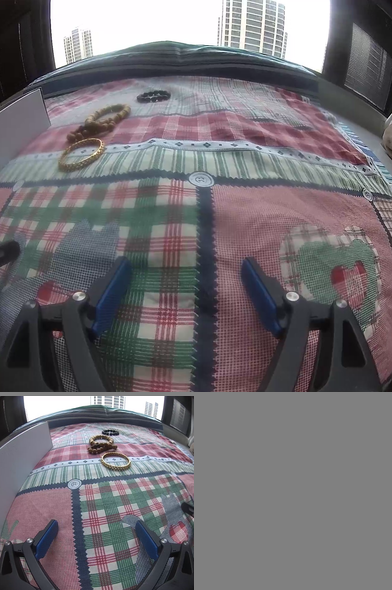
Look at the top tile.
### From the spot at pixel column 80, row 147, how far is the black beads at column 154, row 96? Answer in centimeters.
The distance is about 23.4 centimeters.

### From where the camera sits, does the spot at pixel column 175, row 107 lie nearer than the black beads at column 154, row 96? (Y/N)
Y

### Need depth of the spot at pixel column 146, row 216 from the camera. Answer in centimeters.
The spot at pixel column 146, row 216 sits about 13.8 centimeters away.

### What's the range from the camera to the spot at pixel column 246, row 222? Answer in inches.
I'd estimate 5.4 inches.

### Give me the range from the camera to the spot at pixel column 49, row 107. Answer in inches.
Around 16.1 inches.

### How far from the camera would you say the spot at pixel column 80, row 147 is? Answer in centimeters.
That's 22.2 centimeters.

